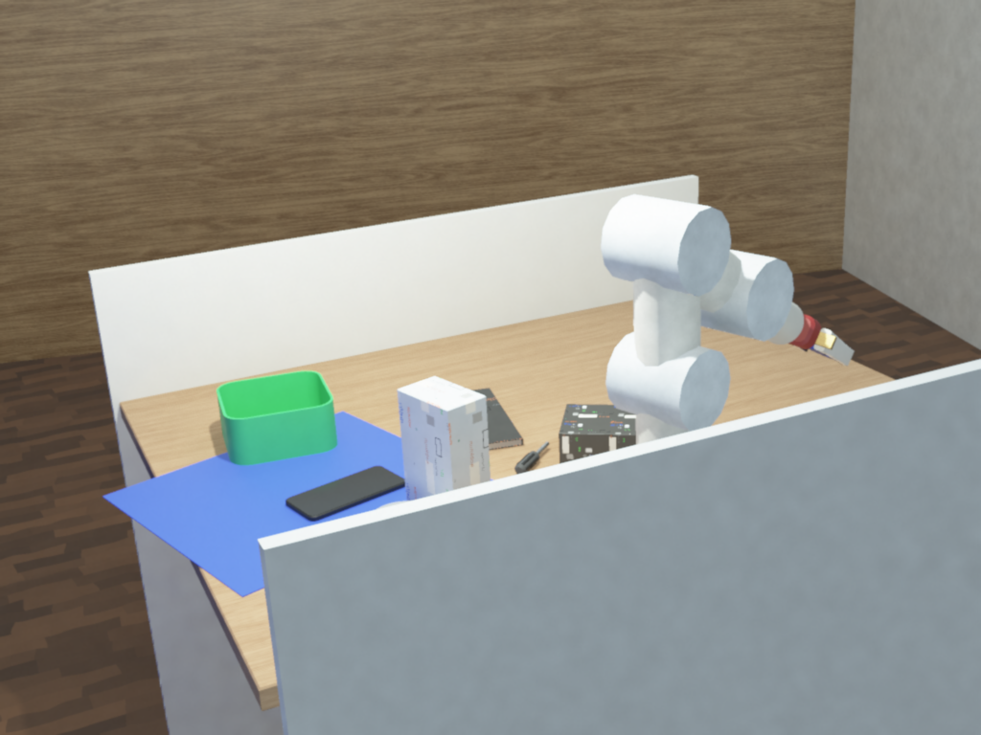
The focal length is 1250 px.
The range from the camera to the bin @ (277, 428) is 6 ft.
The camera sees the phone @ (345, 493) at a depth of 5 ft.
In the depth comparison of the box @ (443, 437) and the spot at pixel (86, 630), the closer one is the box @ (443, 437).
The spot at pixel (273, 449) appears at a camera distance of 6 ft.
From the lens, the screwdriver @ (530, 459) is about 6 ft away.
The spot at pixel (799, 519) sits 4 ft from the camera.
